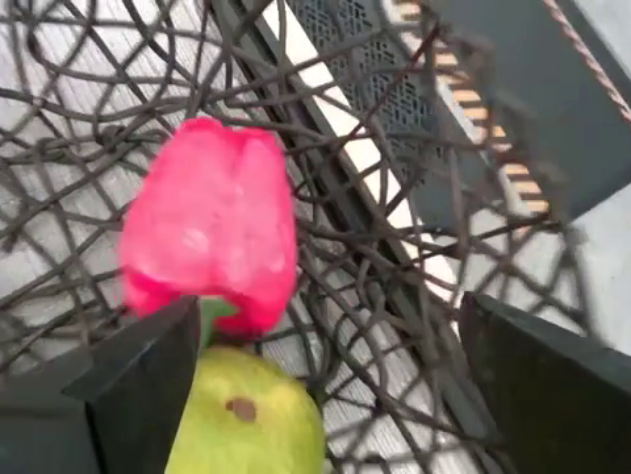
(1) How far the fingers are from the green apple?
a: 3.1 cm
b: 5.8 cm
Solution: b: 5.8 cm
